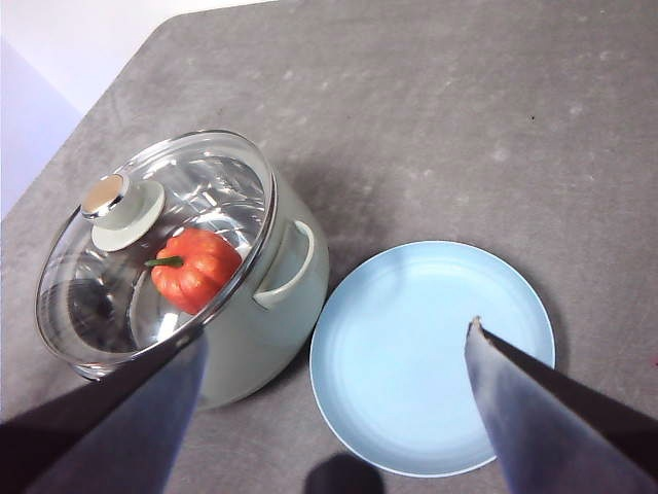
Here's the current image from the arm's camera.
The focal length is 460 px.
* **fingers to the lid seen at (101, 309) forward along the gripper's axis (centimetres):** 27
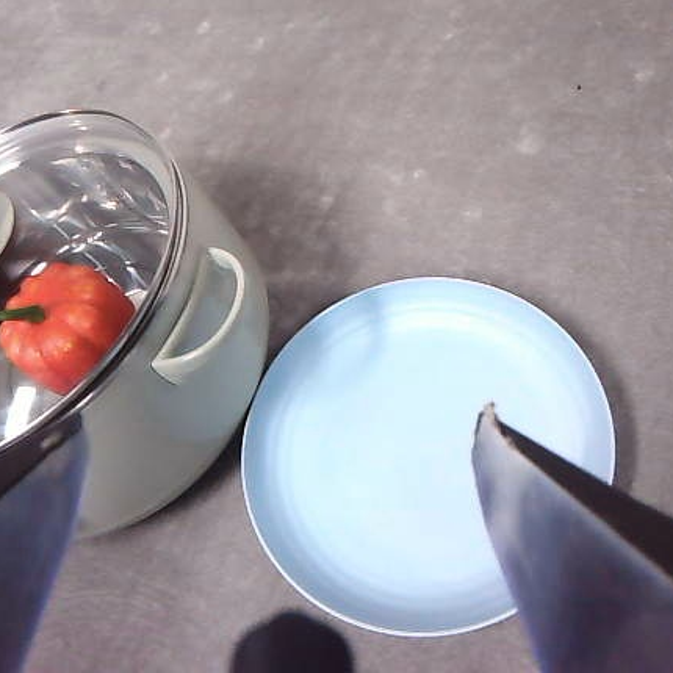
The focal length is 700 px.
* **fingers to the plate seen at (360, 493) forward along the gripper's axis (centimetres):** 22
